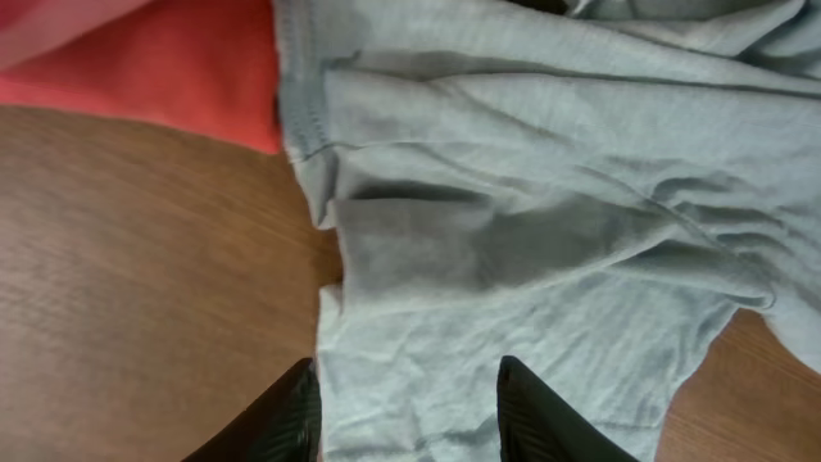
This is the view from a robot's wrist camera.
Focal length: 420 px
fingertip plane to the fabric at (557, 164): 9 centimeters.
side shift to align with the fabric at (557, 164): 6 centimeters right.
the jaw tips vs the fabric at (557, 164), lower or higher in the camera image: Lower.
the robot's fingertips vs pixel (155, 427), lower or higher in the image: Higher.
